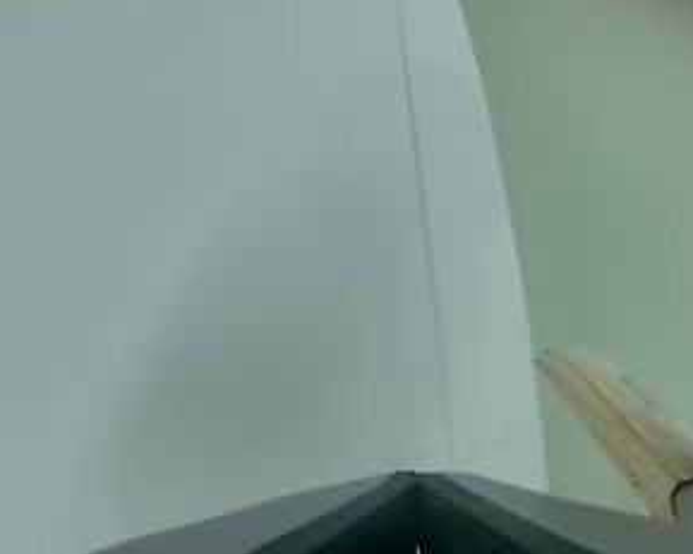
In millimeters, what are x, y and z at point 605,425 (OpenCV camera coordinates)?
(130, 76, 146)

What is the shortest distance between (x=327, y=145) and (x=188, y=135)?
0.148 m

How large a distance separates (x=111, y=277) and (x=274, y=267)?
160 millimetres

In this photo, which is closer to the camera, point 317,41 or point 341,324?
point 341,324

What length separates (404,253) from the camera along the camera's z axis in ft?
1.108

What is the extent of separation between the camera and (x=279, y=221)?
0.343 meters

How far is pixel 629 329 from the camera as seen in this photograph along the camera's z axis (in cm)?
46.5

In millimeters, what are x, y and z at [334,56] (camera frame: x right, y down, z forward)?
(-21, -261, 402)

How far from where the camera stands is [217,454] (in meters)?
0.289

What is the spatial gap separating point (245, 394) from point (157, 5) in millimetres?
521

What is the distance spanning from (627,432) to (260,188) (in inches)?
13.79

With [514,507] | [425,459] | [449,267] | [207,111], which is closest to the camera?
[514,507]

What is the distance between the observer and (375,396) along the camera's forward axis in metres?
0.303

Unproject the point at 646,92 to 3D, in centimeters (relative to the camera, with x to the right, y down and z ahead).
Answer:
(66.8, -45.0, 61.7)

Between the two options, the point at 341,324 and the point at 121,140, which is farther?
the point at 121,140

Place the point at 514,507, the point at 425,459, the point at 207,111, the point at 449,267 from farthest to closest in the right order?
1. the point at 207,111
2. the point at 449,267
3. the point at 425,459
4. the point at 514,507

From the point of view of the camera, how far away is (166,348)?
0.312m

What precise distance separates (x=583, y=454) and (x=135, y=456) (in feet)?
1.798

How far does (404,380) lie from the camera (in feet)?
1.006

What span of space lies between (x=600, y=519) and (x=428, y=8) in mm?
576

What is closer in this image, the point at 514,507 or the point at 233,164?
the point at 514,507

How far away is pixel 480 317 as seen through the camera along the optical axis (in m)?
0.322

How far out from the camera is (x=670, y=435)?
121 millimetres
